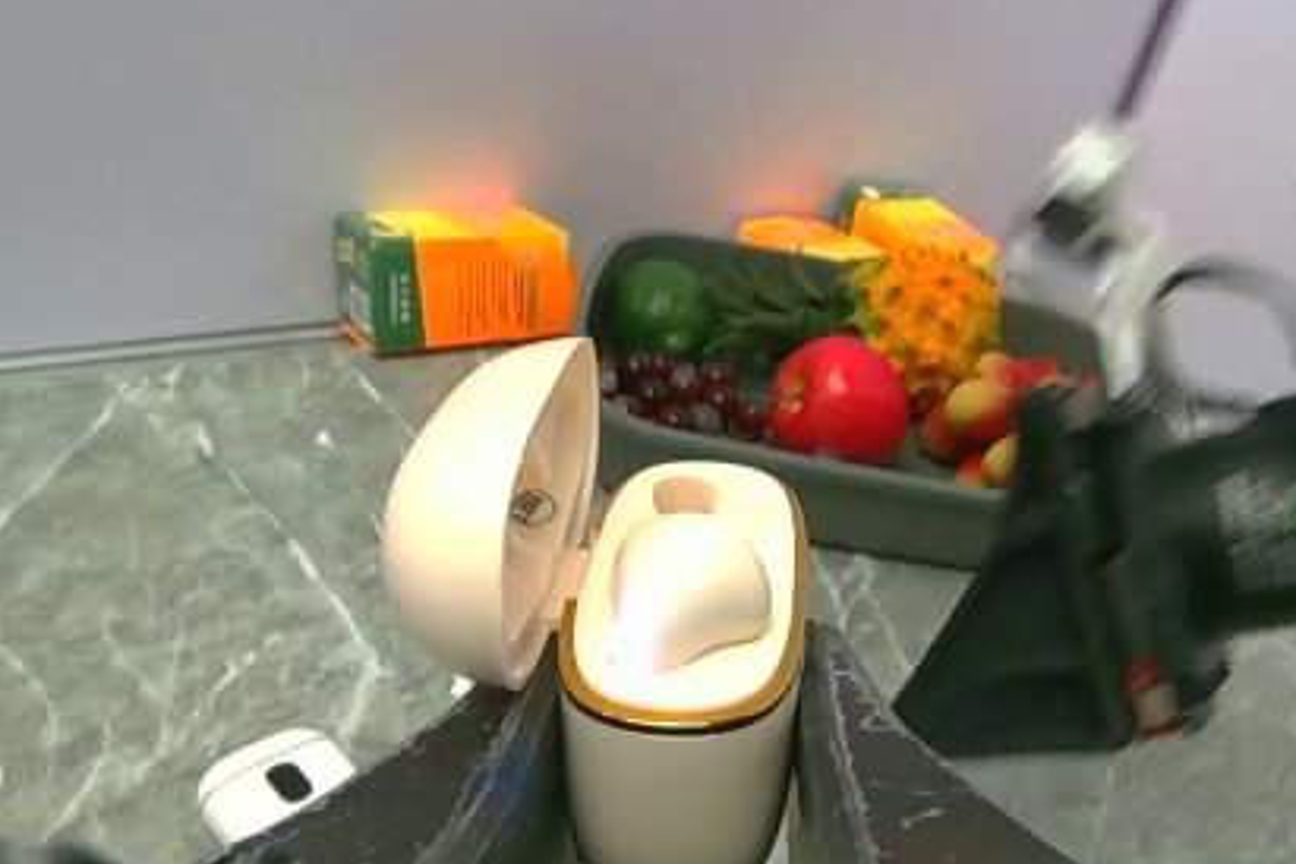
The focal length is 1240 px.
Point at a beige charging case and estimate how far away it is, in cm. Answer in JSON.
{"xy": [673, 600], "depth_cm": 10.9}
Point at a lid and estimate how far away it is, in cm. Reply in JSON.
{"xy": [490, 496], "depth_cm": 10.4}
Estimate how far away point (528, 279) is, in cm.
75.7
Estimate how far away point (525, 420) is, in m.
0.111
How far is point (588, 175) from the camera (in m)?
0.822
